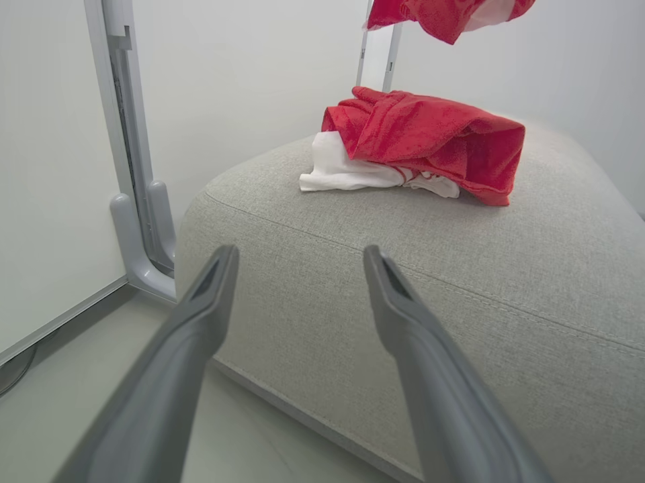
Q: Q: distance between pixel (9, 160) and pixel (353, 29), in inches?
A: 45.8
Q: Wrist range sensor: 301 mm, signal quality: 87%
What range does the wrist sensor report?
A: 301 mm
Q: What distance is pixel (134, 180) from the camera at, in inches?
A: 22.7
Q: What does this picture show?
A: A two-fingered gripper faces a grey upholstered seat with a crumpled red and white cloth on it, and more red and white fabric is visible at the top edge.
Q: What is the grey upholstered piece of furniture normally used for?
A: Sitting on
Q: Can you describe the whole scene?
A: A rounded, light grey upholstered seat fills much of the view, with a bundle of red and white fabric lying on top and another piece of similar fabric above it. Two grey gripper fingers reach in from the bottom of the picture. Behind and to the left are plain white panels with grey frames, standing on a pale floor.
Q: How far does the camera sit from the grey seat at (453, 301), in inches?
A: 10.5
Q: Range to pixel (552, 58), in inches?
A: 36.3
